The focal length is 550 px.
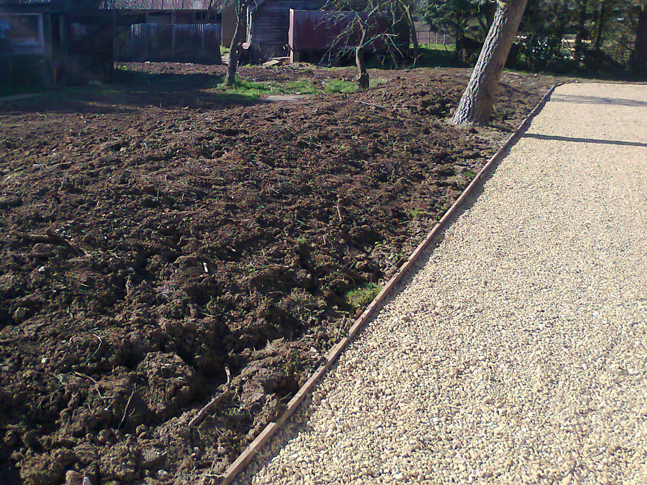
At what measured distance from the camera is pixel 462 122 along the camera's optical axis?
12273 mm

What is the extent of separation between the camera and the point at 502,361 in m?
4.27

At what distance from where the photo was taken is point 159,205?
5.66m

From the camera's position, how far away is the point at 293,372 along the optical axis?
13.1 feet

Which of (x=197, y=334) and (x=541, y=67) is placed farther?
(x=541, y=67)

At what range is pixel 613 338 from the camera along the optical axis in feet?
15.2

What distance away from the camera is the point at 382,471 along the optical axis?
3.22 metres

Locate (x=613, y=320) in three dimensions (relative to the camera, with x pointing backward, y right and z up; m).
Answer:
(-4.90, 2.59, -0.70)

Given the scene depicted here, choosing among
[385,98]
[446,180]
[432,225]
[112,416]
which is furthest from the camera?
[385,98]

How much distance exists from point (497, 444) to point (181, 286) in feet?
8.78

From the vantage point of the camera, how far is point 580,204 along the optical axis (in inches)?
310

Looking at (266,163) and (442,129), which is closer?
(266,163)

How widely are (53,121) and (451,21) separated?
21.7 meters

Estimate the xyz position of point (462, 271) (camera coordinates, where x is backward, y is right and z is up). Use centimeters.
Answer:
(-577, 147, -30)

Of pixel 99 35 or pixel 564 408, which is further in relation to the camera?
pixel 99 35

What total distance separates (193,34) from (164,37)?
1.37 meters

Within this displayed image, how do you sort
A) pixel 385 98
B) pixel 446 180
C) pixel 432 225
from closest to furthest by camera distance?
pixel 432 225 < pixel 446 180 < pixel 385 98

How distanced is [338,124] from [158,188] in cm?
475

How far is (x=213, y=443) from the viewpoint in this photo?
3311mm

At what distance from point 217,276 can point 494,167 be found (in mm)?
6393

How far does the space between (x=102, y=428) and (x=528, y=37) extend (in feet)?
91.4

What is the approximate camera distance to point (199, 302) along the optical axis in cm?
450

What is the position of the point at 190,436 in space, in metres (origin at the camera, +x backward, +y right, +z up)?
(-3.33, -0.81, -1.18)
